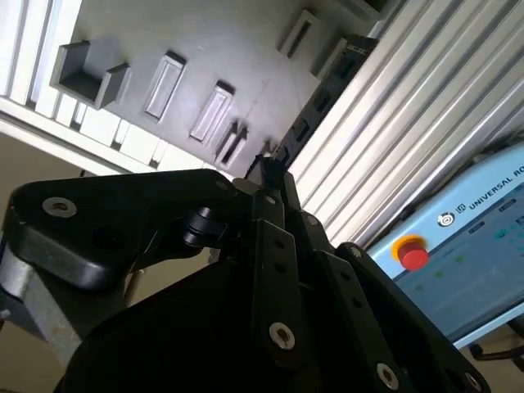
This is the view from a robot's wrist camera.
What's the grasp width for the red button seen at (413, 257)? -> Looks like 2.6 centimetres.
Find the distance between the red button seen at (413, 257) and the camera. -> Around 33.3 centimetres.
